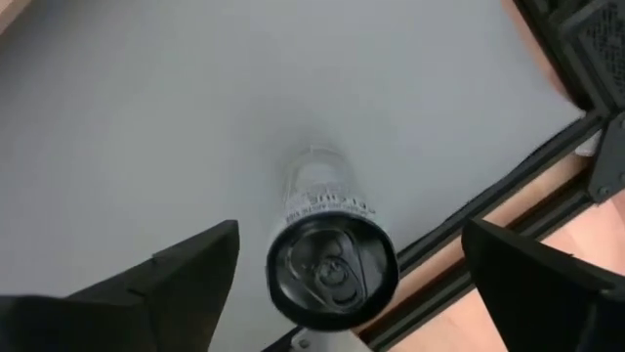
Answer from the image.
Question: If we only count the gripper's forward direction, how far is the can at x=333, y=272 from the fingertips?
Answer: 0.7 centimeters

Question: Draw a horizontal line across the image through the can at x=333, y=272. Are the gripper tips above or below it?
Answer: above

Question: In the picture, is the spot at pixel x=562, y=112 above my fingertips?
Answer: yes

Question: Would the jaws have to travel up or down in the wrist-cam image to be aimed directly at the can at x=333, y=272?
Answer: down

